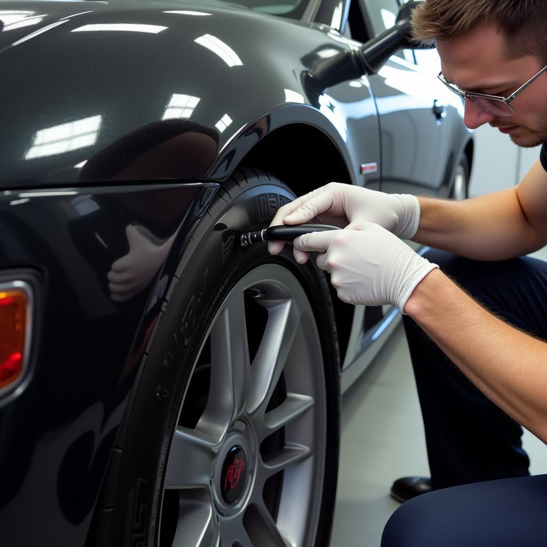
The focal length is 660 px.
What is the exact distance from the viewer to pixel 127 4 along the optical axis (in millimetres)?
909

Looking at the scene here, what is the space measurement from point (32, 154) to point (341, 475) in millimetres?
1369

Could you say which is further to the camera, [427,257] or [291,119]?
[427,257]

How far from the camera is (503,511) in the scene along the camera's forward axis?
3.27 ft

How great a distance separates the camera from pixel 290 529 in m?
1.25

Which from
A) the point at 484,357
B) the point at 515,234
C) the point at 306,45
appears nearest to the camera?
the point at 484,357

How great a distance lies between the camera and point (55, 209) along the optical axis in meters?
0.68

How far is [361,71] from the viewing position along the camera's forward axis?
4.92ft

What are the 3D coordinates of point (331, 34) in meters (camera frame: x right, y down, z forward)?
(0.13, -0.53, 1.46)

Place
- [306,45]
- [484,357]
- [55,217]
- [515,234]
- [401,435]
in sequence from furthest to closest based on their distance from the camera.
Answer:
1. [401,435]
2. [515,234]
3. [306,45]
4. [484,357]
5. [55,217]

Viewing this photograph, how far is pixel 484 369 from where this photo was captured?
3.22ft

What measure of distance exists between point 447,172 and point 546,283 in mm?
952

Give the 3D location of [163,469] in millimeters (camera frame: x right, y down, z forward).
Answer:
(-139, 249, 834)

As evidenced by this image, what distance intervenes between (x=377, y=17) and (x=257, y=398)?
1.38 metres

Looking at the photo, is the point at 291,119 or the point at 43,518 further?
the point at 291,119

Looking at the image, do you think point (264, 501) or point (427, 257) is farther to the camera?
point (427, 257)

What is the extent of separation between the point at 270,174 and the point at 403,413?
1.30 meters

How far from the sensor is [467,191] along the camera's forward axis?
3348 millimetres

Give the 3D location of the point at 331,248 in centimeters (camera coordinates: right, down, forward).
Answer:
(10, -4, 109)

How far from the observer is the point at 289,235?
1015 mm

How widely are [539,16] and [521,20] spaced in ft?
0.09

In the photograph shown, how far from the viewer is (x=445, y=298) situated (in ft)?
3.37

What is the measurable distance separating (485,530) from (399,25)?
1.05m
